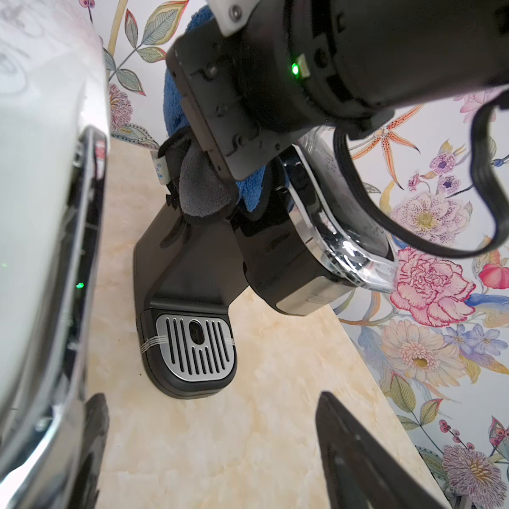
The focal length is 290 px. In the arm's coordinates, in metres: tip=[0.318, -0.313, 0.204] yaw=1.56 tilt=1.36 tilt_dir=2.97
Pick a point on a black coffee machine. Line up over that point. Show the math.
Black coffee machine: pixel (194, 264)
Spot straight below the gripper: (57, 502)
Error right in the image ≈ 0.040 m
Error up in the image ≈ 0.161 m
Image right, in the arm's axes = (cos(yaw), sin(yaw)) = (cos(1.56), sin(1.56)) = (0.011, 1.000)
Image up, in the arm's axes = (-sin(yaw), cos(yaw)) = (-1.000, 0.011)
Move = error right * image right + error up * image up = 0.040 * (0.011, 1.000) + 0.161 * (-1.000, 0.011) = (-0.161, 0.042) m
Goal = tip + move = (0.318, -0.313) + (-0.161, 0.042) = (0.157, -0.271) m
Distance to move = sqrt((-0.161)^2 + 0.042^2) = 0.166 m
Lined up before moving (within 0.02 m)? 0.166 >= 0.02, so no
